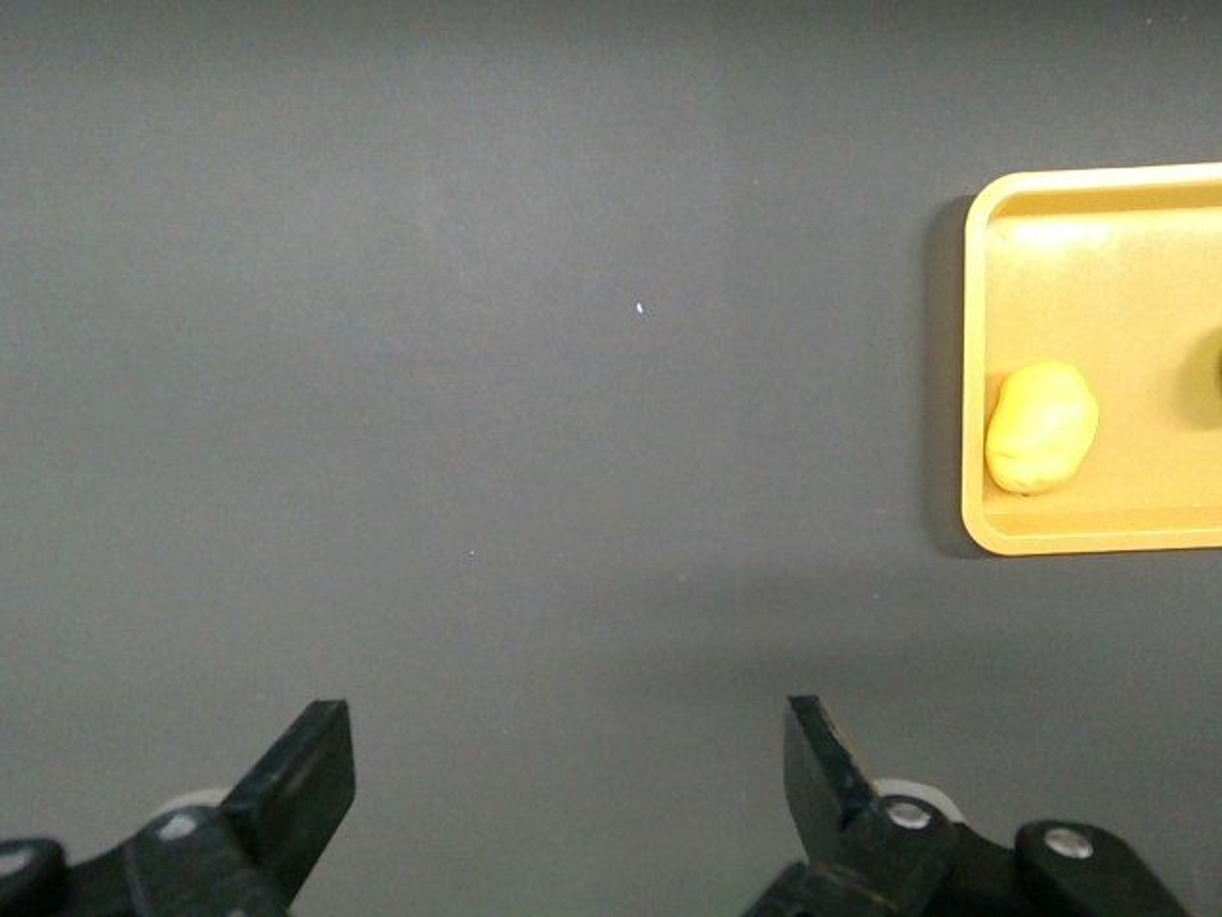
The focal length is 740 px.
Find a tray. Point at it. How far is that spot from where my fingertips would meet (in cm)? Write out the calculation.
Where the fingertips would meet: at (570, 746), depth ≈ 16.4 cm
Tray: at (1093, 268), depth ≈ 52.5 cm
Ahead = object depth − fingertip depth = 52.5 − 16.4 = 36.1 cm
Right of the fingertips ≈ 35.1 cm
Down from the fingertips ≈ -20.4 cm
Distance = √(ahead² + right² + down²) = √(36.1² + 35.1² + (-20.4)²) = 54.3 cm
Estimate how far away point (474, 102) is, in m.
0.521
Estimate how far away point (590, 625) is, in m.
0.568
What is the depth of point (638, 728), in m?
0.579
